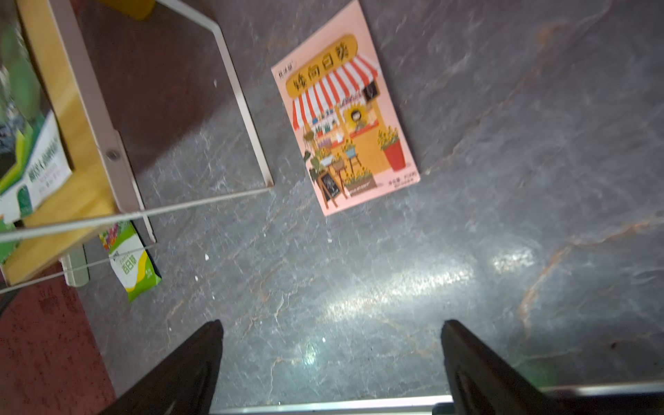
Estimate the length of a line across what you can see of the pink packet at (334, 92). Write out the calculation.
Real span ≈ 17.6 cm
Edge pixels: (314, 33), (372, 199)
Span in the image = sqrt((372 - 314)^2 + (199 - 33)^2) = 176 px
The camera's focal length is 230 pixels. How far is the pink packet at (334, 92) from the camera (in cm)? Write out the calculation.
Depth = focal length * real span / span in the image = 230 * 17.6 / 176 = 23.0 cm
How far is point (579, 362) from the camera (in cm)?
19.7
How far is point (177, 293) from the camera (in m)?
0.41
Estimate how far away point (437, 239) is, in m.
0.23
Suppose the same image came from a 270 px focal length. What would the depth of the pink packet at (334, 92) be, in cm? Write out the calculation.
Depth = focal length * real span / span in the image = 270 * 17.6 / 176 = 27.0 cm
